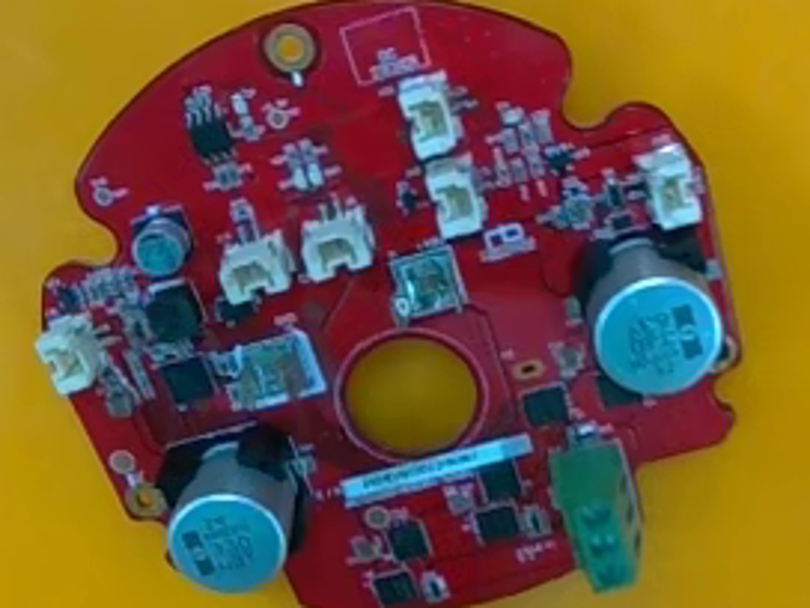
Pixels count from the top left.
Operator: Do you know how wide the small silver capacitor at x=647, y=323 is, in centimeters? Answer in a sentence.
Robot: The true width of the small silver capacitor at x=647, y=323 is 1.8 cm.
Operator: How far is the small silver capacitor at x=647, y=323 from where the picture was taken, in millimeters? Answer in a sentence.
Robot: Looking through the camera, the small silver capacitor at x=647, y=323 is about 142 mm away.
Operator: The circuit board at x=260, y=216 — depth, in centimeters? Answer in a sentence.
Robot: From the lens, the circuit board at x=260, y=216 is about 15.1 cm away.
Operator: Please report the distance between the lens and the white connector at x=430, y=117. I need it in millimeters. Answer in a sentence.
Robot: The distance between the lens and the white connector at x=430, y=117 is 145 mm.
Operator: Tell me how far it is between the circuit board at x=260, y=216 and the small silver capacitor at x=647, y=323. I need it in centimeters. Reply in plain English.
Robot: Straight-line distance, the circuit board at x=260, y=216 to the small silver capacitor at x=647, y=323: 5.2 cm.
